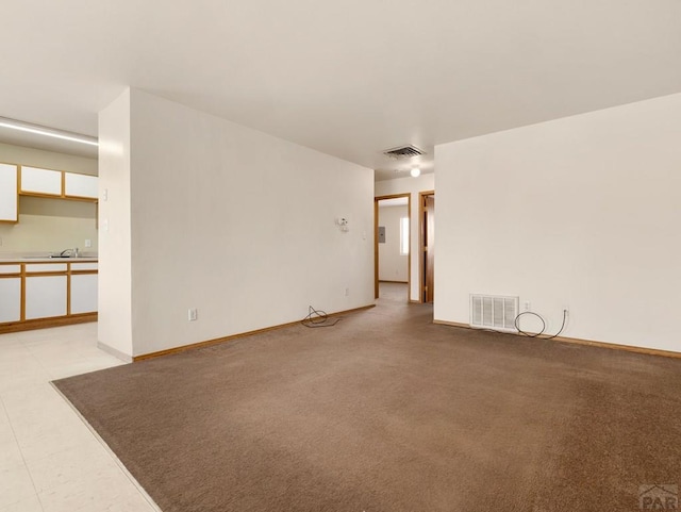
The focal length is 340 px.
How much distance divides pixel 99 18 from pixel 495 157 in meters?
4.20

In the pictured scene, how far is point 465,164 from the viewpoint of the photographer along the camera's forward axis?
4.70 metres

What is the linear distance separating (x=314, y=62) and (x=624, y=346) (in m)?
4.13

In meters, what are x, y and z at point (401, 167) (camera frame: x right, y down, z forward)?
(1.12, -1.62, 6.31)

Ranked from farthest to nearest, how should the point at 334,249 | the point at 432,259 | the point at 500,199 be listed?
the point at 432,259 → the point at 334,249 → the point at 500,199

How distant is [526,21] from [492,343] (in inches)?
120

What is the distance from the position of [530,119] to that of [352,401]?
372cm

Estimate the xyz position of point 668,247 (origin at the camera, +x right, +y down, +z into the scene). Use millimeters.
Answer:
(3233, -84, 3391)

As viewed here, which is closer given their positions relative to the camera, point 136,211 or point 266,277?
point 136,211

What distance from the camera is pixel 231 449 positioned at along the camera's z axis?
5.98ft

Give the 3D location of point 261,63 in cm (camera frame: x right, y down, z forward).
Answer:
(-64, -156, 278)

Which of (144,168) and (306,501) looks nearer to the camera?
(306,501)

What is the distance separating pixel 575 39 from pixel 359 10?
1.61 metres

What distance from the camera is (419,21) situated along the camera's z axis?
7.53ft

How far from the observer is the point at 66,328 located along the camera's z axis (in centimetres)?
471

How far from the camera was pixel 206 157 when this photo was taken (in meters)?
3.82

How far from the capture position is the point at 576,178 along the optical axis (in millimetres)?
3875

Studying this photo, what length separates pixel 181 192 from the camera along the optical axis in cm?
359

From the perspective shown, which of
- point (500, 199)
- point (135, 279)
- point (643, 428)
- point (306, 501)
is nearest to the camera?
point (306, 501)

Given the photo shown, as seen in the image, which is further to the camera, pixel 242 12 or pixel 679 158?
pixel 679 158

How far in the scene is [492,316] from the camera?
4422mm

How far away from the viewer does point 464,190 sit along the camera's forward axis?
4.71m

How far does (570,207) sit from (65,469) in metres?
4.82
